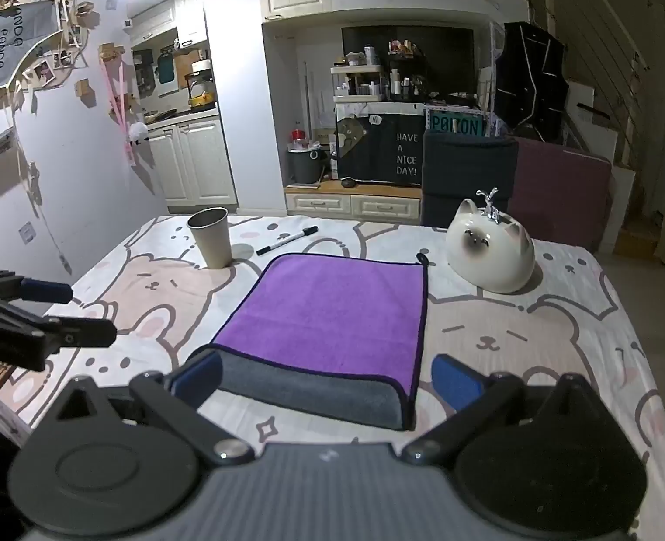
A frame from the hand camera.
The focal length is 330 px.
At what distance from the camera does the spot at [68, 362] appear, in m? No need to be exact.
Looks like 0.42 meters.

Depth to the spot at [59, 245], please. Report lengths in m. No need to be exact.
Somewhere near 0.80 meters.

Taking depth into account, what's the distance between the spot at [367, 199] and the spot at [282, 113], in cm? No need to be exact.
Roughly 88 centimeters in a straight line.

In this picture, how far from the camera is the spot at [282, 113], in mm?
I'd say 2137 millimeters.

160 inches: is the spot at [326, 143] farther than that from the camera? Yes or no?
No

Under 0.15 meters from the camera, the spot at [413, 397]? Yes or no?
No

